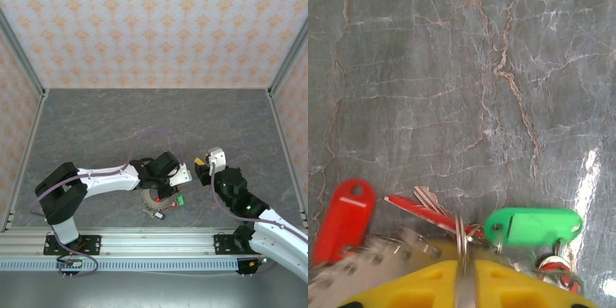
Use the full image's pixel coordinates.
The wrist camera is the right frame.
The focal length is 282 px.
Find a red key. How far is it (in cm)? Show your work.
Location: (344, 220)
Endpoints: (330, 262), (362, 180)
Span in the image = √((362 - 330)² + (262 - 180)²) = 88 px
Actual span ≈ 4.2 cm
Distance = focal length · actual span / span in the image = 282 · 4.2 / 88 = 13.5 cm
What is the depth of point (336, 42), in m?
0.15
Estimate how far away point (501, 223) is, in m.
0.13
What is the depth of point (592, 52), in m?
0.15
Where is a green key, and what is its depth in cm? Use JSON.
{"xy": [536, 225], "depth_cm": 13.3}
